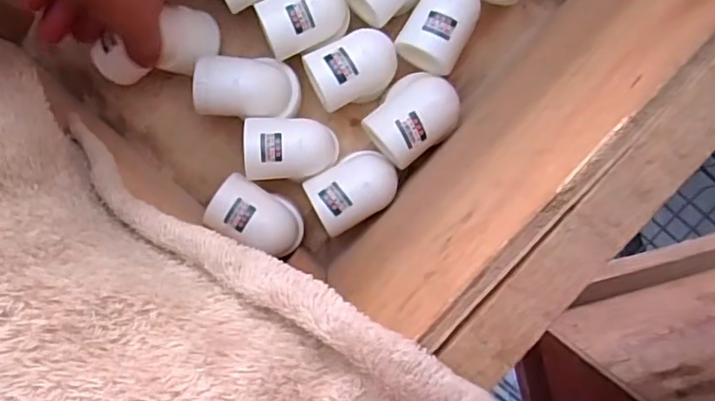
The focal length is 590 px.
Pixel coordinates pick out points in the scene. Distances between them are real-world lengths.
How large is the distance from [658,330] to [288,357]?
33.6 cm

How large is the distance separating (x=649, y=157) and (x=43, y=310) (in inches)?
5.32

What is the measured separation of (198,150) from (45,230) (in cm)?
21.7

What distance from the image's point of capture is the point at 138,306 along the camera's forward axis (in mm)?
146

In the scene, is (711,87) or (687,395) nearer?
(711,87)

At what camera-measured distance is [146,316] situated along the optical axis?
146 millimetres

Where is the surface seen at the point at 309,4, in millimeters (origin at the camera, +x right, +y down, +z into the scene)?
(-27, -108, 320)

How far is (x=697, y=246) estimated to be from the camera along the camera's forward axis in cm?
47.4

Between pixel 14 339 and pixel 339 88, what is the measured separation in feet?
0.764

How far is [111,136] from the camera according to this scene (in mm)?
371

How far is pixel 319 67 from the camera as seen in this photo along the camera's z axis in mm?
325

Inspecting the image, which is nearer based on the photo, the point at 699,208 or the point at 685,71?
the point at 685,71

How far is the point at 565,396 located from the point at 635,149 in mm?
358

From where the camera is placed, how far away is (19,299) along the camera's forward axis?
4.94 inches

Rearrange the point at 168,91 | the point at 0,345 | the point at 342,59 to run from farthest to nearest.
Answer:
the point at 168,91 > the point at 342,59 > the point at 0,345

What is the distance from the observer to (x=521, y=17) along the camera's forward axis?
0.383 m

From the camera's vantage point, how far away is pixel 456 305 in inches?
5.14

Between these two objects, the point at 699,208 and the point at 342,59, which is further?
the point at 699,208

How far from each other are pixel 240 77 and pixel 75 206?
15.4 centimetres

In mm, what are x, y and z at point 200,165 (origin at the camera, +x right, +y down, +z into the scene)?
(-102, -23, 374)

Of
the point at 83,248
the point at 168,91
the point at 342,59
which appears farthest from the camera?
the point at 168,91

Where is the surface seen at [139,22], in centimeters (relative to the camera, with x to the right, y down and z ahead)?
(-9.8, -8.0, 25.3)

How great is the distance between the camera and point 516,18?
0.384 metres
